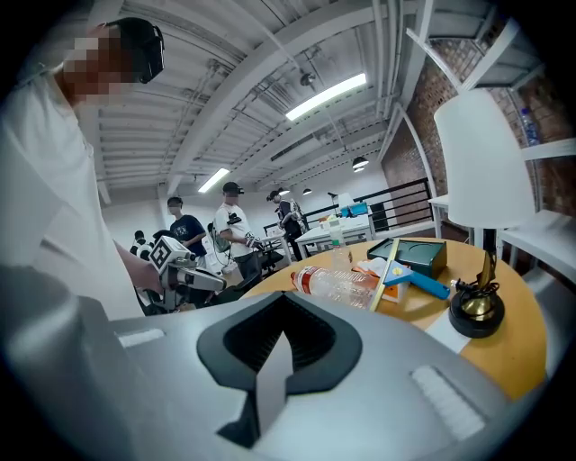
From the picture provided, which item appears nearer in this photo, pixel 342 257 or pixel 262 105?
pixel 342 257

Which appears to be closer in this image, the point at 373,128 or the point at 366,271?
the point at 366,271

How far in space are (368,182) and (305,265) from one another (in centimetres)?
453.4

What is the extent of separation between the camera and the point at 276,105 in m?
1.811

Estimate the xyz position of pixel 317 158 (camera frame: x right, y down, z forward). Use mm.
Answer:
(930, -2016, 3670)

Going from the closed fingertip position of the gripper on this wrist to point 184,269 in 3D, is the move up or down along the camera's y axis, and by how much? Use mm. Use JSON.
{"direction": "down", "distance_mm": 39}

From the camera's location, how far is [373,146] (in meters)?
3.658

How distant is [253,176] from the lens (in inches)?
166.53

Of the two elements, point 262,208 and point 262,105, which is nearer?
point 262,105

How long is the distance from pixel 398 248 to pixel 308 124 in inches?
113.35

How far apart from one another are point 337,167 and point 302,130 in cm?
240.1

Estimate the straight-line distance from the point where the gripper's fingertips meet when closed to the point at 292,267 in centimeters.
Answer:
72.5

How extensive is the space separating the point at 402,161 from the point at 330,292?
13.371 ft

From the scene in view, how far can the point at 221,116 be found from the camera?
1.386 meters

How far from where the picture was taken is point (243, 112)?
1.759 m

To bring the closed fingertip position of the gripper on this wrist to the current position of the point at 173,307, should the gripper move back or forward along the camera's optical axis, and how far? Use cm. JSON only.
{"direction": "forward", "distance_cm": 11.7}

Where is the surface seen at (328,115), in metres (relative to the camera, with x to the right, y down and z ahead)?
(0.809, -2.113, 2.092)

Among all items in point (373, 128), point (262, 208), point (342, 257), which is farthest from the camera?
point (262, 208)

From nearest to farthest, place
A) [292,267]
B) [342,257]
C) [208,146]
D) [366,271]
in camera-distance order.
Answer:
[366,271] < [342,257] < [292,267] < [208,146]

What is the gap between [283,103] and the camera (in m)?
1.809

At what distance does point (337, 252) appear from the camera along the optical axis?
0.440 metres

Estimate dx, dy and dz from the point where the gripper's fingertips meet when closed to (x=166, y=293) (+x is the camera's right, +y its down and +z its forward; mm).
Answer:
(-252, 92, 116)

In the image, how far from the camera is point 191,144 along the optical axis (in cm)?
167.9

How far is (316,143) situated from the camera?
3.223 meters

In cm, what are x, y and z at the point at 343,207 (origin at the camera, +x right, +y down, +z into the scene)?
(79.4, -26.5, 176.9)

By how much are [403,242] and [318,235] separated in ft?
3.466

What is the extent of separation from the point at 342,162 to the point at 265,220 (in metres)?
3.303
